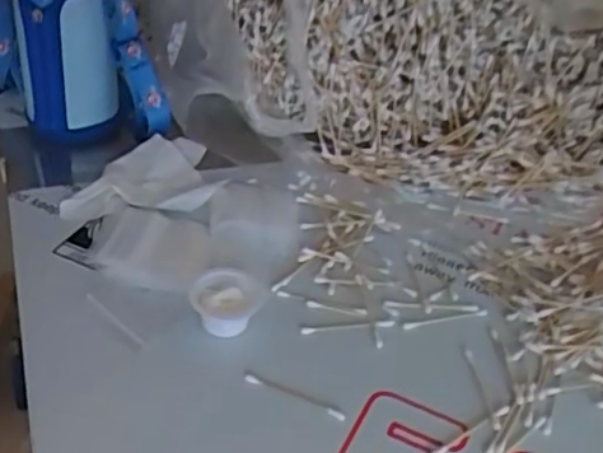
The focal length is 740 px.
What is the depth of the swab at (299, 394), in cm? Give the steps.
Edge pixels: (243, 373), (345, 416)
True span ≈ 7.5 cm
Span in pixels = √((345 - 243)² + (416 - 373)²) = 111 px
Distance = focal length × true span / span in pixels = 740 × 7.5 / 111 = 50.0 cm
